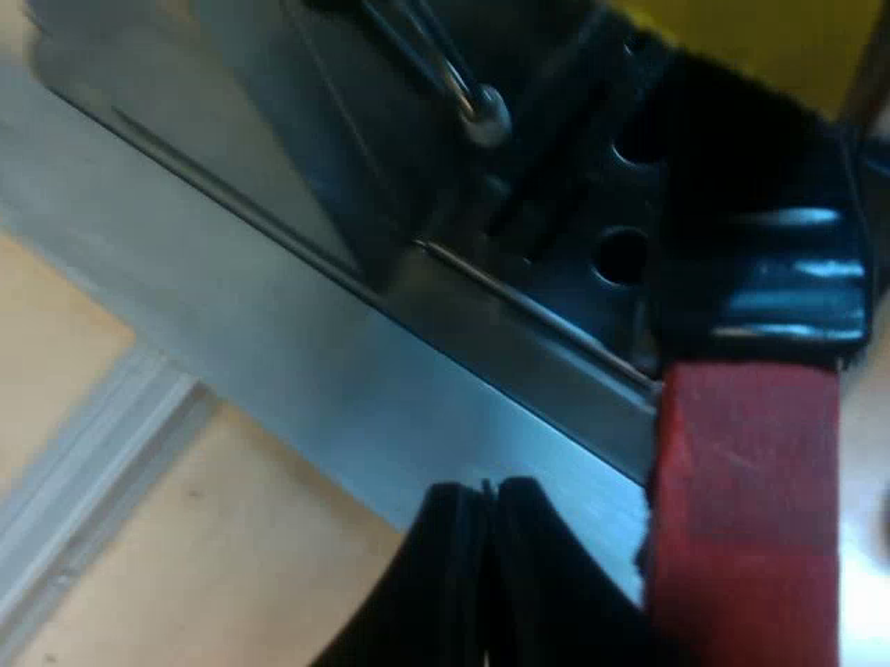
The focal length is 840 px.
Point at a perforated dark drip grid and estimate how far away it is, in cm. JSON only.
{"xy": [619, 257], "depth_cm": 25.0}
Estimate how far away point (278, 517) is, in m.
0.299
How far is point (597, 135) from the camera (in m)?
0.264
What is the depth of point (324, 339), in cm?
26.4
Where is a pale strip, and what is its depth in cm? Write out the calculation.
Position in the image: (84, 471)
Endpoints: (28, 465), (114, 536)
Size in the image = √((114 - 28)² + (536 - 465)²) = 112 px
Physical size ≈ 3.8 cm
Depth = focal length · physical size / size in the image = 840 · 3.8 / 112 = 28.5 cm
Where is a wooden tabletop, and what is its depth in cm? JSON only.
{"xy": [238, 557], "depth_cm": 29.7}
